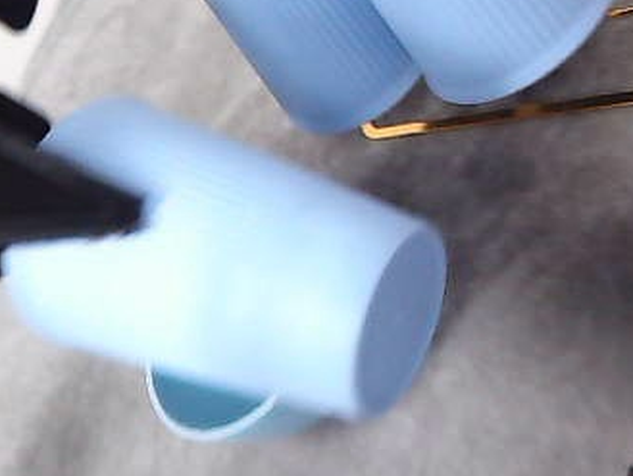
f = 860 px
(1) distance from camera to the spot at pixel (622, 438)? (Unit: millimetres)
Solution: 278
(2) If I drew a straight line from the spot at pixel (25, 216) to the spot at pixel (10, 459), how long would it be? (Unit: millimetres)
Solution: 404
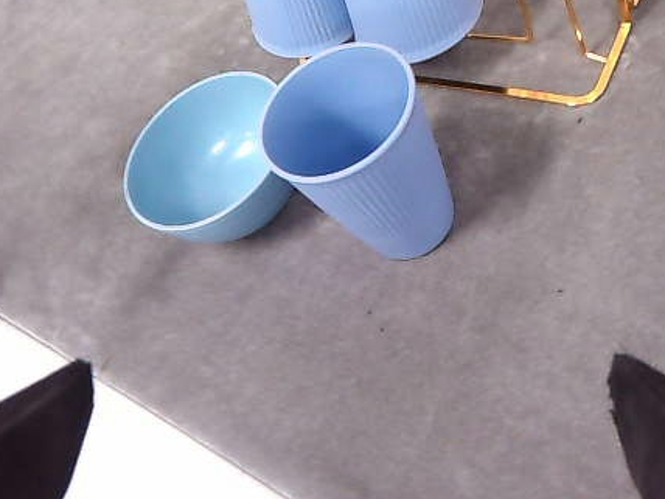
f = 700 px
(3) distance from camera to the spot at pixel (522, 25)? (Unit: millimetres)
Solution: 448
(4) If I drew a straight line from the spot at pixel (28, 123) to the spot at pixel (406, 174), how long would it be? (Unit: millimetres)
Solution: 455
